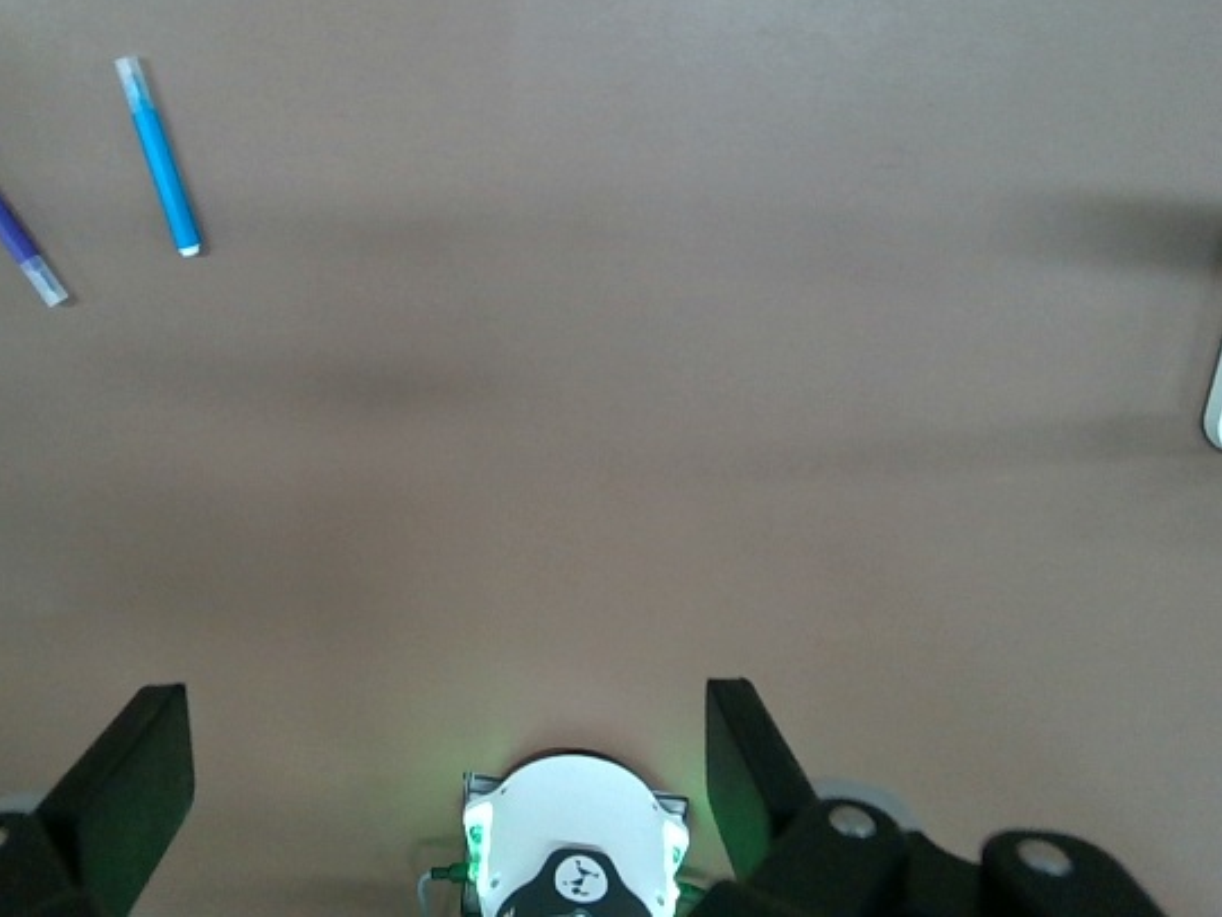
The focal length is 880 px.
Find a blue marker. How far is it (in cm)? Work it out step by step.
Location: (143, 109)
Edges: (126, 57), (192, 254)
Size in pixels = √((192 - 126)² + (254 - 57)²) = 208 px
Real size ≈ 13.2 cm
Depth = focal length · real size / size in pixels = 880 · 13.2 / 208 = 55.8 cm
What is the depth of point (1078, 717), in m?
0.672
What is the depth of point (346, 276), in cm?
60.5
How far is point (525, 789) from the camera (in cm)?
70.6
